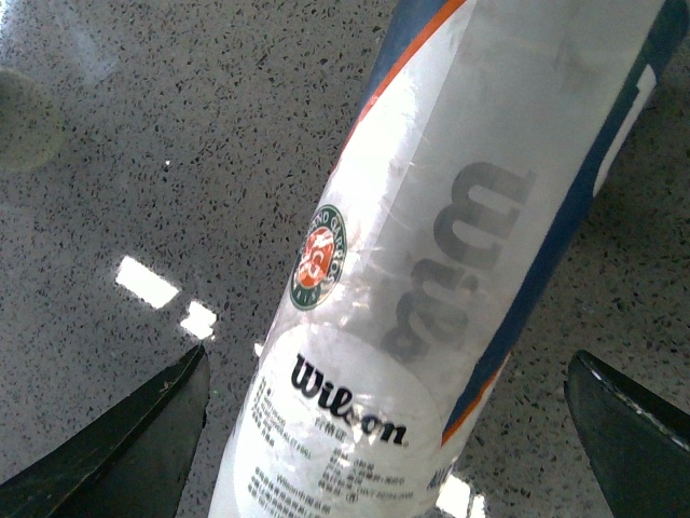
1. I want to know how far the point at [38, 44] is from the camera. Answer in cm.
That's 25 centimeters.
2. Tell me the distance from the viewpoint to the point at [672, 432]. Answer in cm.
Looks like 7 centimeters.
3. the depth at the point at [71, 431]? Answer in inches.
Looks like 10 inches.
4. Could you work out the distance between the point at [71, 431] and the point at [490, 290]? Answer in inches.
Roughly 10 inches.
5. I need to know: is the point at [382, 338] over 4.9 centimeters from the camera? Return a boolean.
True
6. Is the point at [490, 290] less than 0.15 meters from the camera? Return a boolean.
True
